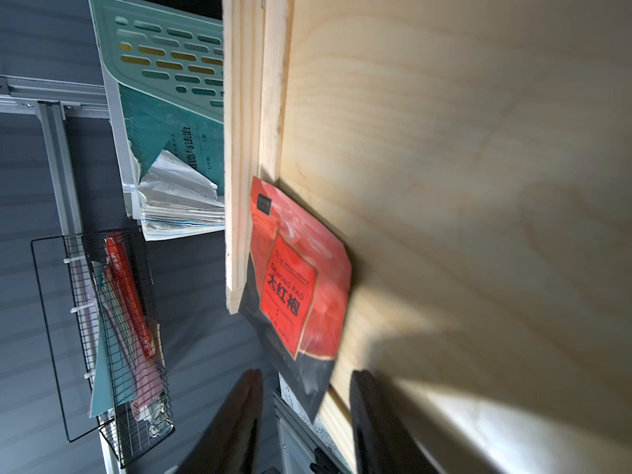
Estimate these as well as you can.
Quick one: depth of the spot at (128, 168) (centimeters)? Return JSON.
Answer: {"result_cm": 26.8}
Quick one: depth of the spot at (5, 222) (centimeters)? Return JSON.
Answer: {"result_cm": 44.0}
Quick one: depth of the spot at (254, 428) (centimeters)? Return JSON.
Answer: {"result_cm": 7.2}
Quick one: depth of the shelved red tea bag at (298, 283) (centimeters)? Return JSON.
Answer: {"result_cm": 11.9}
Quick one: depth of the spot at (455, 273) (centimeters)? Return JSON.
Answer: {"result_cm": 6.3}
Quick one: depth of the spot at (172, 446) (centimeters)? Return JSON.
Answer: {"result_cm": 61.1}
I want to know how far the spot at (226, 355) is from the camera. Give it in centimeters. Return JSON.
Answer: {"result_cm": 67.5}
